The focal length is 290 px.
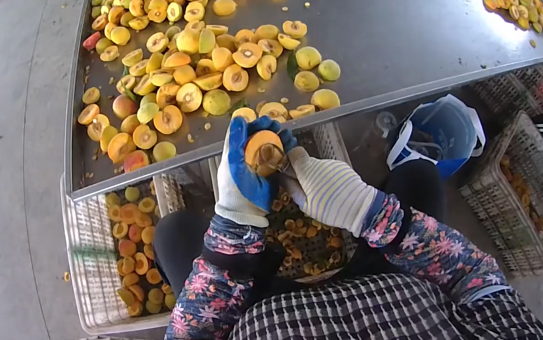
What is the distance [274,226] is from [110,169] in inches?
21.78

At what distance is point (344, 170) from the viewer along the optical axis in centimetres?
38.7

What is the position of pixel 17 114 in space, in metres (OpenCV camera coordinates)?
(-1.666, -0.393, 1.320)

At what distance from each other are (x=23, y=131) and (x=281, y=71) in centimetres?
167.8

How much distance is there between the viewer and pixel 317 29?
0.729 m

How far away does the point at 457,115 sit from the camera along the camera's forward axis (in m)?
0.804

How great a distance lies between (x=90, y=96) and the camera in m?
0.678

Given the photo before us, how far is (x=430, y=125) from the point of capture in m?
0.975

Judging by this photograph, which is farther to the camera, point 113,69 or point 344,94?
point 113,69

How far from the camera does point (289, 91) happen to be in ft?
2.195

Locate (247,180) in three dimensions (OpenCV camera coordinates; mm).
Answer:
(-30, 14, 361)

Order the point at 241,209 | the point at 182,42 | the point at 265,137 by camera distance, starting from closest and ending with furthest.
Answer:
the point at 241,209 → the point at 265,137 → the point at 182,42

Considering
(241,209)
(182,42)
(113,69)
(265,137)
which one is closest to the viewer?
(241,209)

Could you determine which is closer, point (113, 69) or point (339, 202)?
point (339, 202)

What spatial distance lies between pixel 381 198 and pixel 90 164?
67.1 cm

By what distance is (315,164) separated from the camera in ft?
1.252

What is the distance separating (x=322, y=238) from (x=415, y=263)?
23.92 inches

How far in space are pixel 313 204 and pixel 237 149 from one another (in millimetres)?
124

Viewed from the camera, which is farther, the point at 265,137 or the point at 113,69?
the point at 113,69

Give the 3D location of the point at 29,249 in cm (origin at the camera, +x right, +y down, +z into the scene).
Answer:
(-115.9, 39.4, 97.7)

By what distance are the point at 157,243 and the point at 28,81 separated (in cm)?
196.6

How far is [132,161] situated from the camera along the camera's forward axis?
588 millimetres

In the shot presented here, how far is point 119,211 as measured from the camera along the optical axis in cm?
96.2
